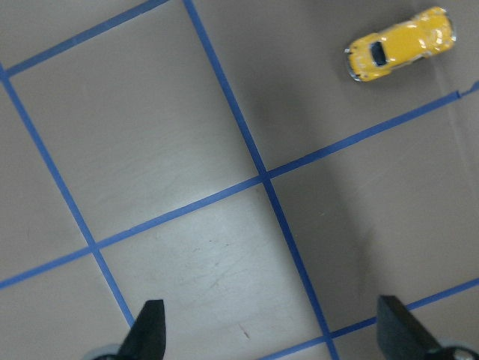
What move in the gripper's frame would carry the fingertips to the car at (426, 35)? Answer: Right by 0.190 m, up by 0.193 m, forward by 0.238 m.
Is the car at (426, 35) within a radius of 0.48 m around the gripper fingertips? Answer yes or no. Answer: Yes.
